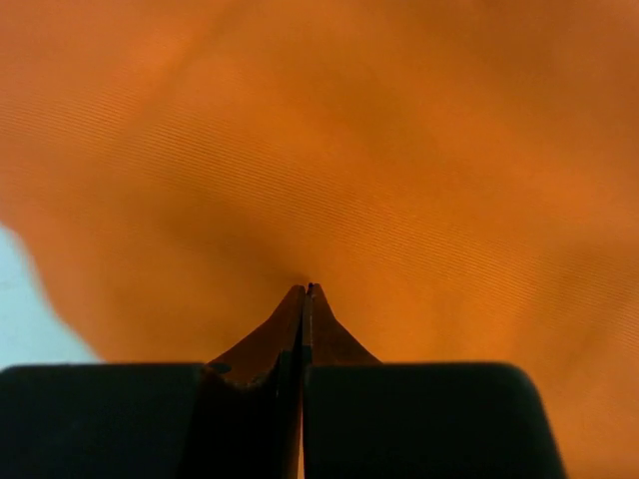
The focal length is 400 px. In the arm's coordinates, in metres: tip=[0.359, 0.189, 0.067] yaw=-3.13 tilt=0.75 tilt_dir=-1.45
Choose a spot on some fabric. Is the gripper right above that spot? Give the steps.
Fabric: pixel (424, 159)
Spot straight below the gripper: (310, 287)
Gap right in the image ≈ 0.045 m
Gap up in the image ≈ 0.049 m
Image right, in the arm's axes = (cos(yaw), sin(yaw)) = (cos(-3.13), sin(-3.13)) = (-1.000, -0.012)
Image up, in the arm's axes = (-sin(yaw), cos(yaw)) = (0.012, -1.000)
Move = gap right × image right + gap up × image up = 0.045 × (-1.000, -0.012) + 0.049 × (0.012, -1.000) = (-0.044, -0.050) m
Goal = tip + move = (0.359, 0.189) + (-0.044, -0.050) = (0.315, 0.139) m
Distance to move = √((-0.044)² + (-0.050)²) = 0.067 m
Lined up (within 0.02 m)? 0.067 ≥ 0.02, so no
